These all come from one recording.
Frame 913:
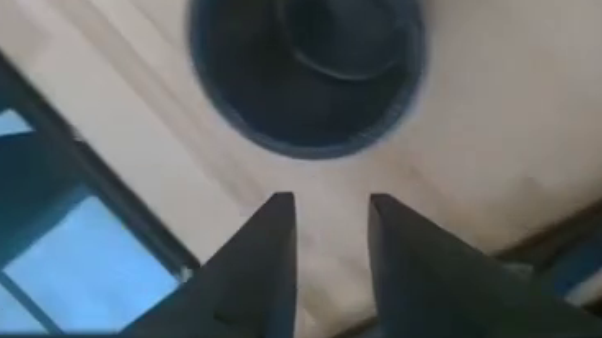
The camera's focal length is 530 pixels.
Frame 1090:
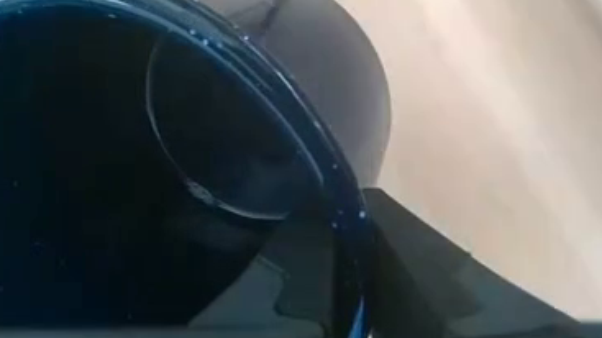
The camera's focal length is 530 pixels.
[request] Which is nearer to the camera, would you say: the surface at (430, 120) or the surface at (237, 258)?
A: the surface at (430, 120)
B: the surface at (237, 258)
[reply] B
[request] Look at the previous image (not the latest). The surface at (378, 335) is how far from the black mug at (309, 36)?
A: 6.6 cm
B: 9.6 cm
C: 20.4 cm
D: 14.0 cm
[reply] C
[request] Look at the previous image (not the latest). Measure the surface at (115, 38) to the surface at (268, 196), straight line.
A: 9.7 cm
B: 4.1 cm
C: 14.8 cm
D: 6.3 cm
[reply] C
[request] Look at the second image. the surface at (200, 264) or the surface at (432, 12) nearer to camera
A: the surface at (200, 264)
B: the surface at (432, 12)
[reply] A
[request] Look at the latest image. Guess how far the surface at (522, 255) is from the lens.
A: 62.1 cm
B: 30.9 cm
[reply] B
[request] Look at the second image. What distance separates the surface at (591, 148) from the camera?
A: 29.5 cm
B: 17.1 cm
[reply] A
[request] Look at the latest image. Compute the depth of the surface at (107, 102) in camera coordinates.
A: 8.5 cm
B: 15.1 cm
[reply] B
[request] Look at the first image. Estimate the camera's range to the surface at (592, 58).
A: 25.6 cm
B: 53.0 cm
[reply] A
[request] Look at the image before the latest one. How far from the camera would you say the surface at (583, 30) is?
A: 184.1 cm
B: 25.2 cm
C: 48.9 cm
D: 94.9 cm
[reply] B
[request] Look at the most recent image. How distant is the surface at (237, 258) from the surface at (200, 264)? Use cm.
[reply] 1.1 cm
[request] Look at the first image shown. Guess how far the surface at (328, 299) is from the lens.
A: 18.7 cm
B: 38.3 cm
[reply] B
